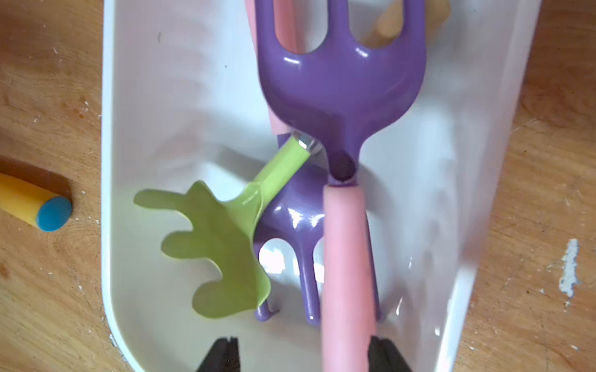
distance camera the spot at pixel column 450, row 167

6.8 inches

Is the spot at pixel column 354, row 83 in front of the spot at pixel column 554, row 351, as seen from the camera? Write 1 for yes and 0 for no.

1

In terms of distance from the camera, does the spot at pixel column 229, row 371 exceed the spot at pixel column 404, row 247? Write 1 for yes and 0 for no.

0

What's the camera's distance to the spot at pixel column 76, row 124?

10.2 inches

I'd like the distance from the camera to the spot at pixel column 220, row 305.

6.2 inches

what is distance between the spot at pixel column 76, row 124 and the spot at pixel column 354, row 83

8.7 inches

